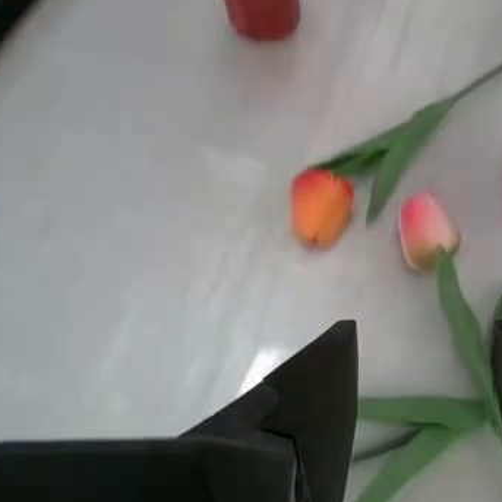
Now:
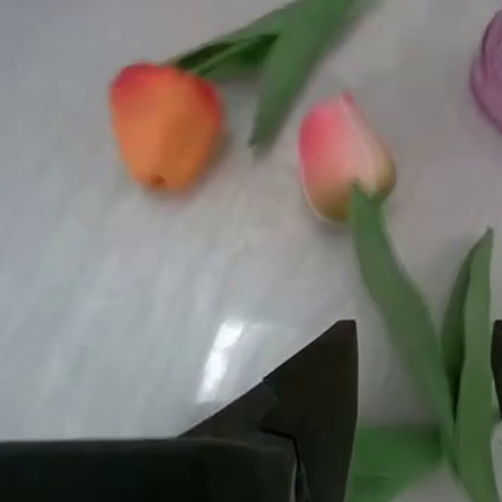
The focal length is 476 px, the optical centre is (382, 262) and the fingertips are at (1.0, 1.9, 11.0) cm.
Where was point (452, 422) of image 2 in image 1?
[494, 395]
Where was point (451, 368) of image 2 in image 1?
[493, 364]
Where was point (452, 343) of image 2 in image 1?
[492, 349]
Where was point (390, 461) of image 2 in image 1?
[453, 417]
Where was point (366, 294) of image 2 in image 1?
[443, 318]
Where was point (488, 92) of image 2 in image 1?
out of view
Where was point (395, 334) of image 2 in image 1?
[458, 343]
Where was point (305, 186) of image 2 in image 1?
[406, 248]
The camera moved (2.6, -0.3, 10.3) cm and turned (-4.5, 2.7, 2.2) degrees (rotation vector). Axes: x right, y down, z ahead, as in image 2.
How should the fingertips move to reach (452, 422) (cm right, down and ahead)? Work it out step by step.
Same point in image 1: (494, 395)
Lens distortion: small
With the camera's turn undone = (494, 395) rotated by (4.5, -2.7, -2.2) degrees = (473, 351)
Parallax in y = 351 - 422 = -71 px
Pixels from centre = 351 - 262 = 89 px
Depth = (focal length * move down - pixels from centre * move ahead) / parallax = (476 * (-0.3) - 89 * 10.3) / (-71) = (-142.8 - 916.7) / (-71) = -1059.5 / (-71) = 14.9 cm
Right of the camera = (x - centre x) * depth / focal length = (452 - 382) * 14.9 / 476 = 2.2 cm
Down from the camera = (y - centre y) * depth / focal length = (422 - 262) * 14.9 / 476 = 5.0 cm
Offset = (right, down, depth) - fingertips = (2.2, 5.0, 14.9) - (1.0, 1.9, 11.0) = (1.2, 3.1, 3.9) cm
If I closed now, would that point be between the fingertips? no
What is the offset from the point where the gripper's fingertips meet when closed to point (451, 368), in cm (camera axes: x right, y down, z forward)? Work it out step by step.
Same point in image 1: (493, 364)
Lens distortion: small
With the camera's turn undone = (493, 364) rotated by (4.5, -2.7, -2.2) degrees = (471, 321)
Parallax in y = 321 - 368 = -47 px
Pixels from centre = 321 - 262 = 59 px
Depth = (focal length * move down - pixels from centre * move ahead) / parallax = (476 * (-0.3) - 59 * 10.3) / (-47) = (-142.8 - 607.7) / (-47) = -750.5 / (-47) = 16.0 cm
Right of the camera = (x - centre x) * depth / focal length = (451 - 382) * 16.0 / 476 = 2.3 cm
Down from the camera = (y - centre y) * depth / focal length = (368 - 262) * 16.0 / 476 = 3.6 cm
Offset = (right, down, depth) - fingertips = (2.3, 3.6, 16.0) - (1.0, 1.9, 11.0) = (1.3, 1.7, 5.0) cm
If I closed now, would that point be between the fingertips? no
